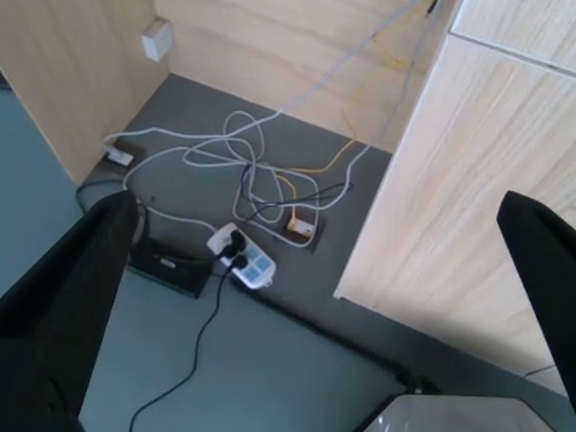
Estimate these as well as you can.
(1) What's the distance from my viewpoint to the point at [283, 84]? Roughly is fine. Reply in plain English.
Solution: It's roughly 1161 millimetres from the lens.
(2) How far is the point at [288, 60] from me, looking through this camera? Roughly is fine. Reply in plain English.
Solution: Roughly 1096 millimetres from the viewpoint.
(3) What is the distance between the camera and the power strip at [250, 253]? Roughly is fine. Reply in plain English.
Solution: 1046 millimetres, roughly.
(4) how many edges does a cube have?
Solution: A cube has 12 edges.
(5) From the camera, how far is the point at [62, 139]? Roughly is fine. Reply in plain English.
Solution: 1007 millimetres from the camera.
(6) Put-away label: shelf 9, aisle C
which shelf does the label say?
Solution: Shelf 9
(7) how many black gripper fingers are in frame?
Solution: There are two, one on each side.
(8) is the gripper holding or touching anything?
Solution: No, nothing
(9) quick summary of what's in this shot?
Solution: A tangle of white, yellow and black cables lies on a grey floor between light wood panels, with a white and blue power strip plugged in nearby.
